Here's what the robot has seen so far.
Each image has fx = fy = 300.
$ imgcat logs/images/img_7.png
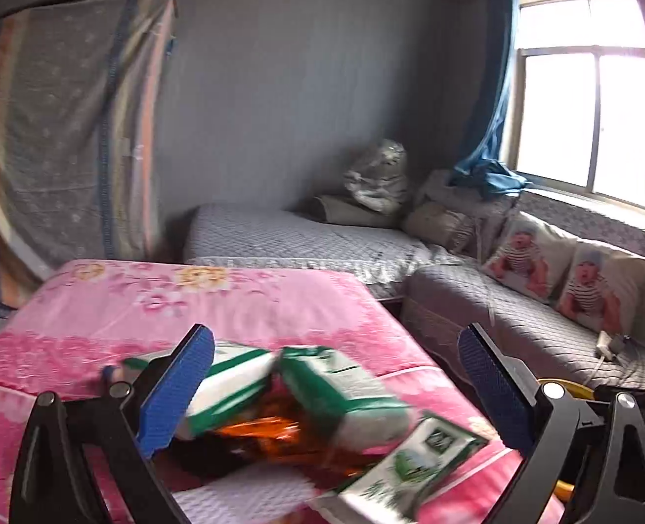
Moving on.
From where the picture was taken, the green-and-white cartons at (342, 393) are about 0.25 m away.
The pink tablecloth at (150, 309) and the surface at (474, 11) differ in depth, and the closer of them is the pink tablecloth at (150, 309).
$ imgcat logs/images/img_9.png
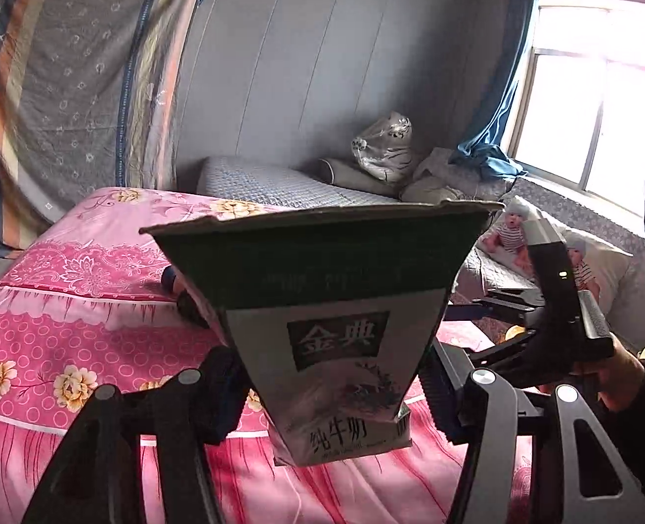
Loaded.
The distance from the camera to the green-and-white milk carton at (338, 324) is 0.08 m.
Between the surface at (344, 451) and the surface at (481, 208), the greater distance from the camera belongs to the surface at (344, 451).
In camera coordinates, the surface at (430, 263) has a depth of 0.07 m.
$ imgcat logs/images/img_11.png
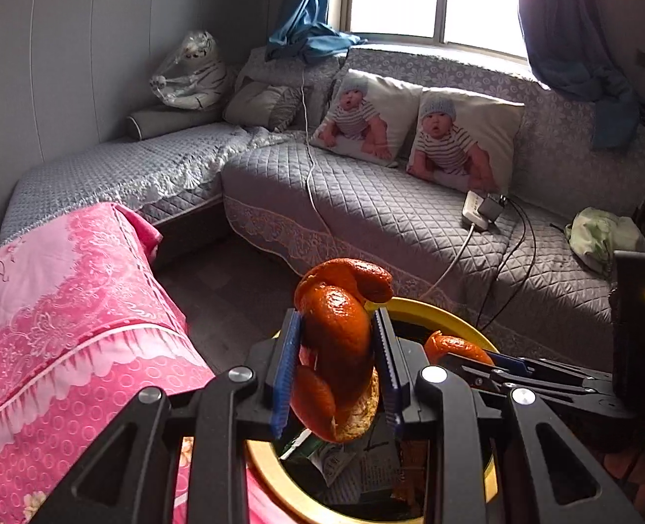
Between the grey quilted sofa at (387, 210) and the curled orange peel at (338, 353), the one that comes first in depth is the curled orange peel.
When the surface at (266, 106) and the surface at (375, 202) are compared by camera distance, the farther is the surface at (266, 106).
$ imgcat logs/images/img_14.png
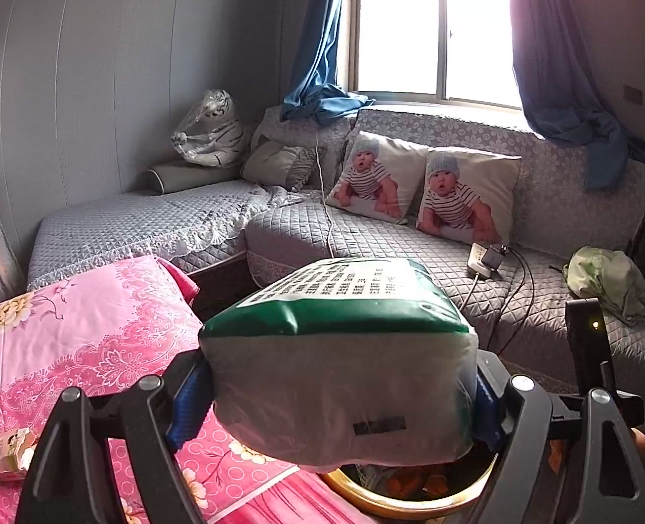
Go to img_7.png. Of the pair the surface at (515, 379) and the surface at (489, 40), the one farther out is the surface at (489, 40).
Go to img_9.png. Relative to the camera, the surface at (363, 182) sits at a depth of 1.98 m.
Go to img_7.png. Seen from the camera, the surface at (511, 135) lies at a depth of 1.83 m.
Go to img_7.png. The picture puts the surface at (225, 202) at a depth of 1.88 m.
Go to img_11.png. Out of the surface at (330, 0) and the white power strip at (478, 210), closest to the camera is the white power strip at (478, 210).
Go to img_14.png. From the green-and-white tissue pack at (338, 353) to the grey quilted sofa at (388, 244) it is 0.93 m.
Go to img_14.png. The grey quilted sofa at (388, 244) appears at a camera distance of 0.98 m.
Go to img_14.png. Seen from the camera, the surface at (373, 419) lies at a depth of 0.08 m.
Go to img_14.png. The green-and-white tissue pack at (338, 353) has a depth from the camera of 0.08 m.
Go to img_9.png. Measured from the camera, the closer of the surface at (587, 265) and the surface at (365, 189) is the surface at (587, 265).
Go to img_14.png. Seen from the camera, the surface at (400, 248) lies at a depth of 0.96 m.
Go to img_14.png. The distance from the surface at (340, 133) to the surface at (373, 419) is 1.67 m.
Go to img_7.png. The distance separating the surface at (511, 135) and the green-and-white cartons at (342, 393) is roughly 2.37 m.
